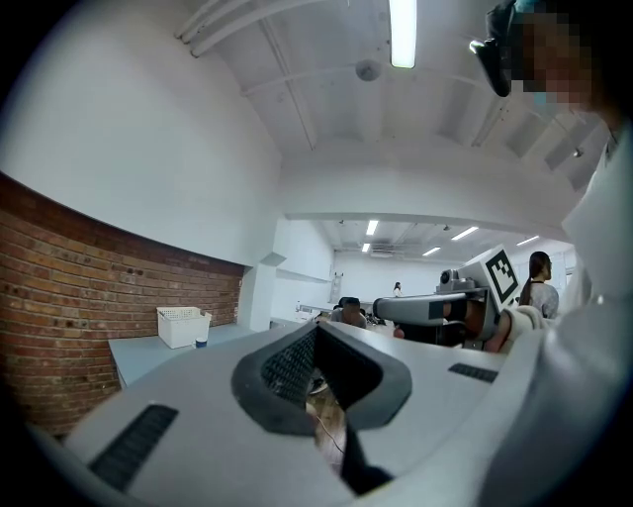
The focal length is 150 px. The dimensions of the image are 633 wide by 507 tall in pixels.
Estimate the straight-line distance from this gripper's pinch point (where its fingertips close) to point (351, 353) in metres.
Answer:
0.041

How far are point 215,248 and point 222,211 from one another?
323 mm

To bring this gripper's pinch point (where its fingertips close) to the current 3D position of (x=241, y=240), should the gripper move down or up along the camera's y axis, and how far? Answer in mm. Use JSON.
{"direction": "up", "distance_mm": 172}

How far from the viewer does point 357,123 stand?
1555 mm

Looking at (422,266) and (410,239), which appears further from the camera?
(422,266)

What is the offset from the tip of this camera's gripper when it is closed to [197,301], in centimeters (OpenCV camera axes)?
(-103.8, 38.0, 95.2)

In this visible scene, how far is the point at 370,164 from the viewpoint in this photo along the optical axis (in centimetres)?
166.1

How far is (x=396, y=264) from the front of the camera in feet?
19.014

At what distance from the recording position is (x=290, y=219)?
6.490ft

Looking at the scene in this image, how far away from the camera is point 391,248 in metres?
5.499

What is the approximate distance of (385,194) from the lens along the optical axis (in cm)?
153.5

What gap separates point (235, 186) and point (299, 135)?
3.716ft

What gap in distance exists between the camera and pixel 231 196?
1.237m

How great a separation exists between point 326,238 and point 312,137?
3.687 meters

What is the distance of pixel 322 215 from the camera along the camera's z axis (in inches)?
69.57

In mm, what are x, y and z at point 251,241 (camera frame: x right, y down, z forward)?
(-713, -118, 1580)

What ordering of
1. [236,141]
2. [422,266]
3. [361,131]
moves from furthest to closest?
[422,266], [361,131], [236,141]

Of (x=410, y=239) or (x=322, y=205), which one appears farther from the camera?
(x=410, y=239)

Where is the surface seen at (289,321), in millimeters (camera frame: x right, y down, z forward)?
(-375, 982, 1973)

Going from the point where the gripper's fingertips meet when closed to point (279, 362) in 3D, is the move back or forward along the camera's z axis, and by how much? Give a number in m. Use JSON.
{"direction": "back", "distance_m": 0.044}

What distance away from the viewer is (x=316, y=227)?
4.105m

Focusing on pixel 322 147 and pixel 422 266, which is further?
pixel 422 266

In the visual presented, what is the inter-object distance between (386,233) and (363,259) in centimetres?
203.4

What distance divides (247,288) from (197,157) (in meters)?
1.361

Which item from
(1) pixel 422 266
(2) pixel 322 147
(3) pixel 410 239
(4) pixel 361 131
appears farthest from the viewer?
(1) pixel 422 266

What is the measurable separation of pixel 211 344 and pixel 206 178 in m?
1.270

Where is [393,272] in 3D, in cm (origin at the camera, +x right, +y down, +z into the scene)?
(321.5, 87.9, 577.6)
